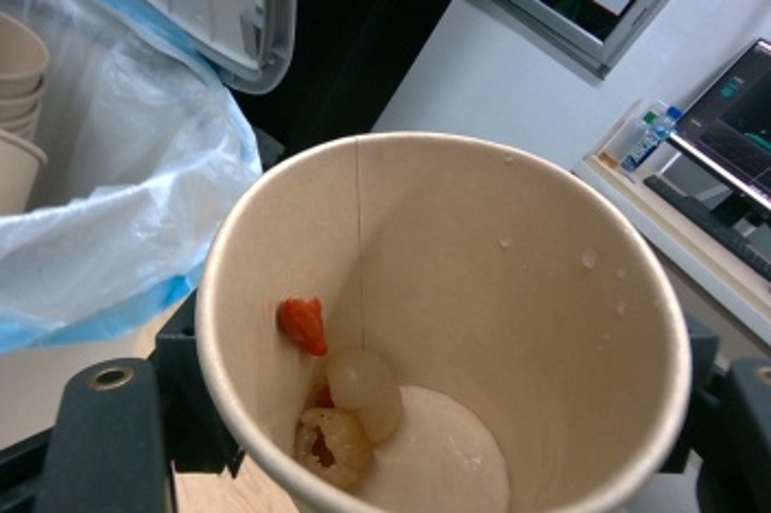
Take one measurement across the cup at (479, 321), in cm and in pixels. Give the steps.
Physical size ~ 7.0 cm
Edges: (197, 321), (682, 321)
Apparent size = 682 - 197 = 485 px
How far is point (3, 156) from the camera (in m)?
0.196
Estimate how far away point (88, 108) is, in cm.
30.3
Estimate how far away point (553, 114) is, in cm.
138.9
